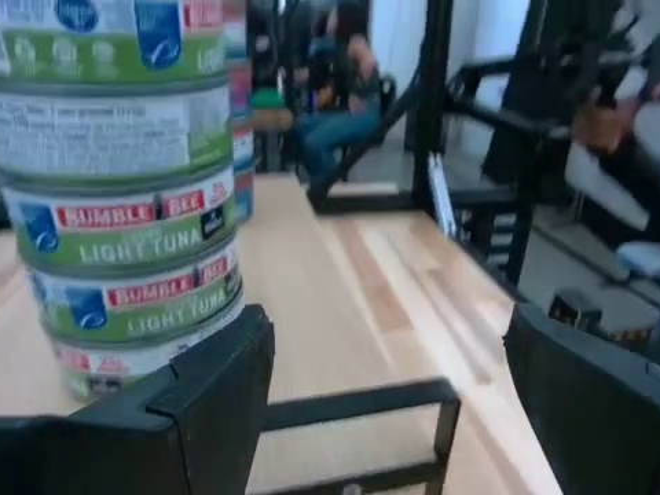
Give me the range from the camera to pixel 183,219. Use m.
Pixel 183,219 sits about 0.172m away.
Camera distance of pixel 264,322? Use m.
0.095m from the camera.
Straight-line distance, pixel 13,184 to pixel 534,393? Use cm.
17.5cm or so.
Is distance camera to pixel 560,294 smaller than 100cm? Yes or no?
yes
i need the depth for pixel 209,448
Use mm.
I'd say 69mm.
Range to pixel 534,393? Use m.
About 0.090m.
